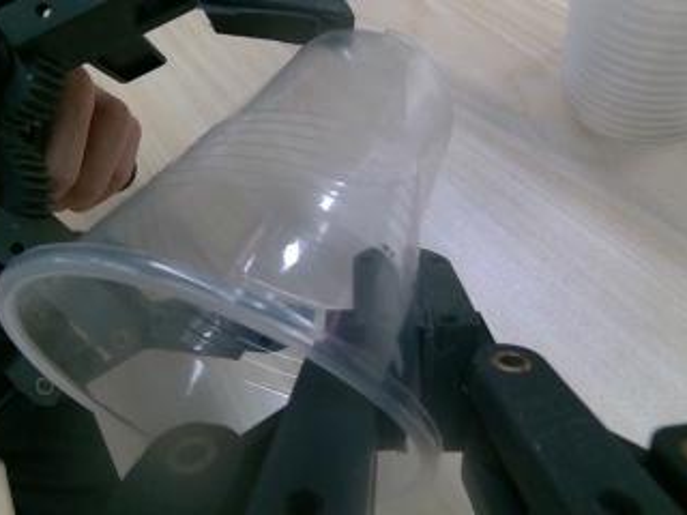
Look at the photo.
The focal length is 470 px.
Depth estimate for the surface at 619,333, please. 162 mm.
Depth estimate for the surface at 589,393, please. 158 mm.
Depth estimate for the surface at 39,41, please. 117 mm.
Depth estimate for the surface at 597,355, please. 161 mm.
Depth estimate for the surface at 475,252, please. 190 mm.
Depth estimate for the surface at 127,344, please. 104 mm.
